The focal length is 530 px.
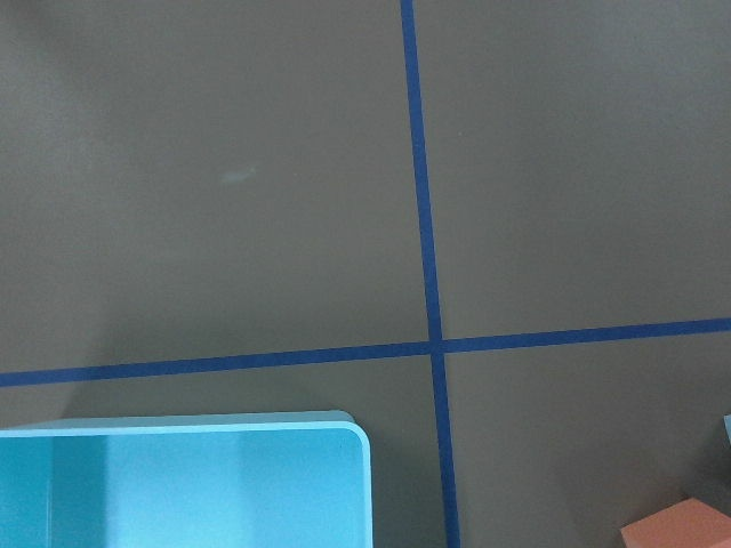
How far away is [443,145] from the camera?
419mm

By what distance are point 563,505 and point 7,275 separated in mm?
458

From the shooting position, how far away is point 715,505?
39.8cm

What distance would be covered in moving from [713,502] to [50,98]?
0.600 meters

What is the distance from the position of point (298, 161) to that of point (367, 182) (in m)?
0.056

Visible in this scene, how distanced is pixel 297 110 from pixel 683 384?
1.205 feet

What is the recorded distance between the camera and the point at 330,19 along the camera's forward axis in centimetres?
42.7

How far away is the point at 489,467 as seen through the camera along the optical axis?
15.68 inches

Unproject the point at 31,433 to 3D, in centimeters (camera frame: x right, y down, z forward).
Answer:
(-18.4, 8.7, 29.1)

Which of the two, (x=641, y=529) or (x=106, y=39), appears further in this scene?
(x=106, y=39)

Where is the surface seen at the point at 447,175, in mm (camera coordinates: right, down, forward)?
(64, -80, 417)

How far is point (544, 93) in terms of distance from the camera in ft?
1.390

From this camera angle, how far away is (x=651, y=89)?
0.425 metres

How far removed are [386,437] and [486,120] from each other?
0.850ft

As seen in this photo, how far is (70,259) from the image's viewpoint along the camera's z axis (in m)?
0.408

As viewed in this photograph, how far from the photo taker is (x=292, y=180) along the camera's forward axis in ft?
1.362

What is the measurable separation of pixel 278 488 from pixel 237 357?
101 mm

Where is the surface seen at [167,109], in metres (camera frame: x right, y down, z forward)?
(-0.157, -0.132, 0.419)

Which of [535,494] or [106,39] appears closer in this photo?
[535,494]

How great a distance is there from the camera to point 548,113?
0.422 meters
